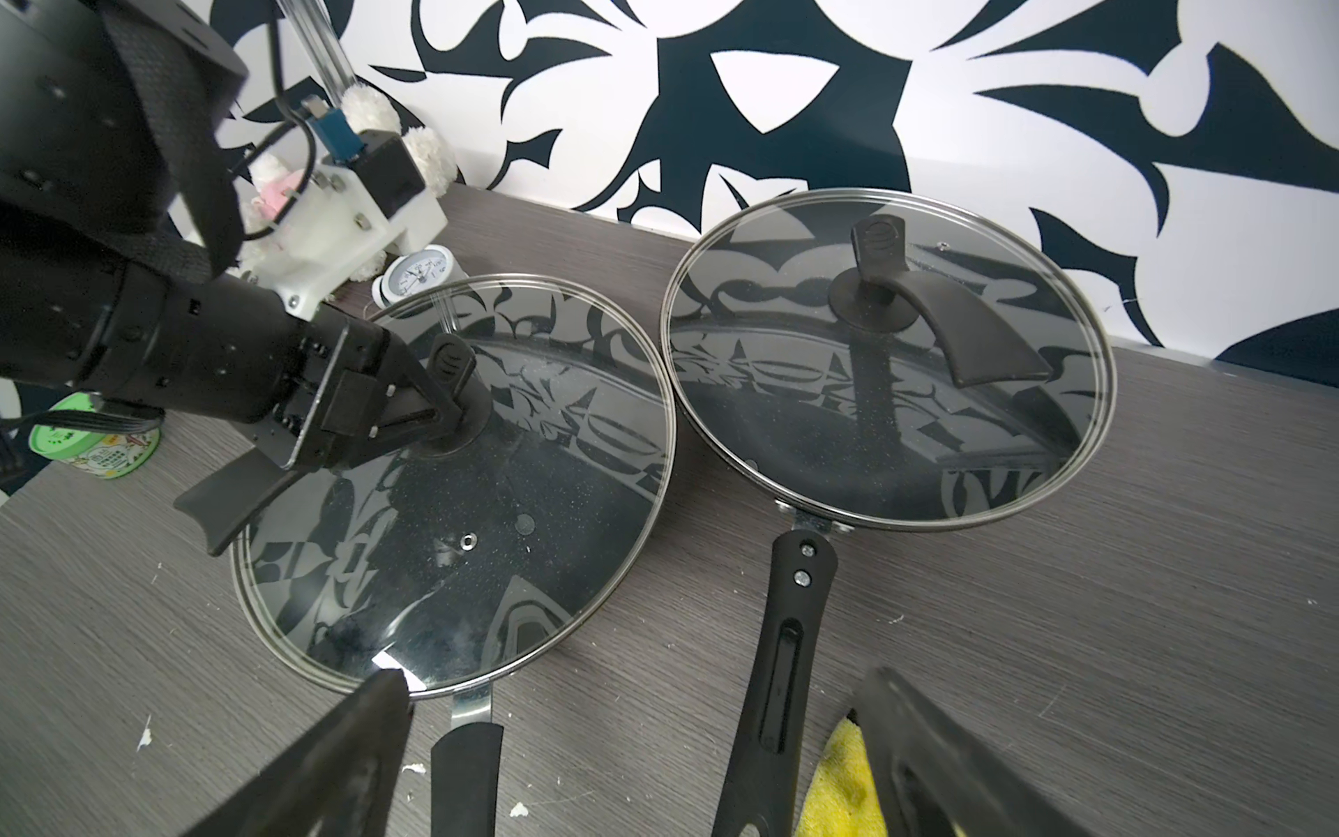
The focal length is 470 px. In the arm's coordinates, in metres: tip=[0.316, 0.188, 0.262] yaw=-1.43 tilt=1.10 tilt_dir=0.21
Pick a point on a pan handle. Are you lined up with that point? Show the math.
Pan handle: at (764, 757)
Where the gripper would land if lowered straight down: (701, 761)
Error right in the picture ~ 0.029 m
Error up in the picture ~ -0.004 m
Picture right, in the arm's axes = (cos(yaw), sin(yaw)) = (cos(-1.43), sin(-1.43)) = (0.140, -0.990)
Picture up, in the arm's axes = (-sin(yaw), cos(yaw)) = (0.990, 0.140)
Move = error right * picture right + error up * picture up = 0.029 * (0.140, -0.990) + (-0.004) * (0.990, 0.140) = (0.000, -0.029) m
New position = tip + move = (0.316, 0.188) + (0.000, -0.029) = (0.316, 0.159) m
Length of the move = sqrt(0.000**2 + (-0.029)**2) = 0.029 m
Lined up (within 0.02 m)? 0.029 >= 0.02, so no
